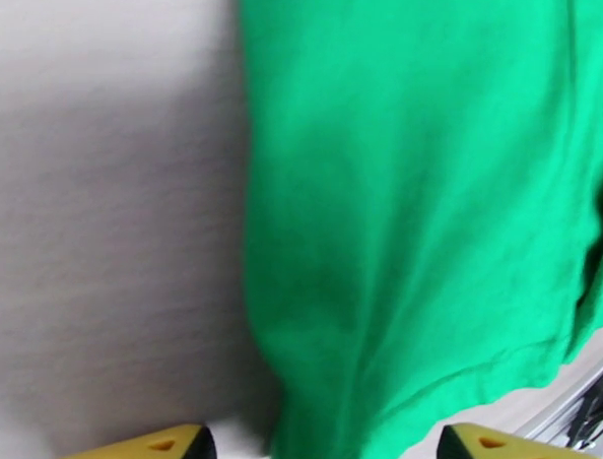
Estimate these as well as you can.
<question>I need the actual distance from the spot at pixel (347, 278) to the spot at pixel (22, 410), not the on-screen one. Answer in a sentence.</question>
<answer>From the spot at pixel (347, 278) to the spot at pixel (22, 410) it is 7 centimeters.</answer>
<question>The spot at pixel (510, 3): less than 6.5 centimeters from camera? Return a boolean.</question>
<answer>false</answer>
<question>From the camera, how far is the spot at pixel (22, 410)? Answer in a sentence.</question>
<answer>Judging by eye, the spot at pixel (22, 410) is 7 centimeters from the camera.</answer>
